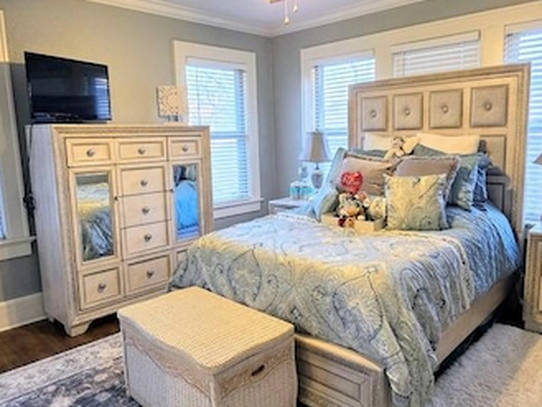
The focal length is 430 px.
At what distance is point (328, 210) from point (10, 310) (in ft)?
8.17

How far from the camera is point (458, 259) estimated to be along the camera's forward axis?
2326 millimetres

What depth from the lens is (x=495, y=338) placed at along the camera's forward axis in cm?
282

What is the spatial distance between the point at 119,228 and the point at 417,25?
9.78ft

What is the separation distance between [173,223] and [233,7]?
209 centimetres

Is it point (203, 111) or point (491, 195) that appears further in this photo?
point (203, 111)

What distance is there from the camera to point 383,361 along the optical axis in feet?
5.87

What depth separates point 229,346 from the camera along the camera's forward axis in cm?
182

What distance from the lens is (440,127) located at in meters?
3.47

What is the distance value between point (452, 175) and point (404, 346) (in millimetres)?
1461

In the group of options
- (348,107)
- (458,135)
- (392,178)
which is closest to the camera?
(392,178)

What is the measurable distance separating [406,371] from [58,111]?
289cm

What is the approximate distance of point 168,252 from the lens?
11.8 ft

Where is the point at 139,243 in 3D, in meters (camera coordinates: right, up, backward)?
(-1.01, -0.31, -3.39)

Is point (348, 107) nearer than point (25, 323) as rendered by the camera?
No

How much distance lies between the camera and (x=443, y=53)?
367 centimetres

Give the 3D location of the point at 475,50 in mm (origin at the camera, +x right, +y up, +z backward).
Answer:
(1662, 1239, -3487)

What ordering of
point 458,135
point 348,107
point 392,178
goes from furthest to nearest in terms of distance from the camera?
point 348,107 → point 458,135 → point 392,178

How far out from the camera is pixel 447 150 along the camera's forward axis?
10.7 feet

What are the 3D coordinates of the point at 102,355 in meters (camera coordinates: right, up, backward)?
(-1.08, -0.98, -2.83)

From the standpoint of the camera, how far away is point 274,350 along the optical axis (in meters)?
1.92

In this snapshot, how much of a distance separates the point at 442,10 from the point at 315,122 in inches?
64.0

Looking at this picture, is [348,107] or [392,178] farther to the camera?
[348,107]
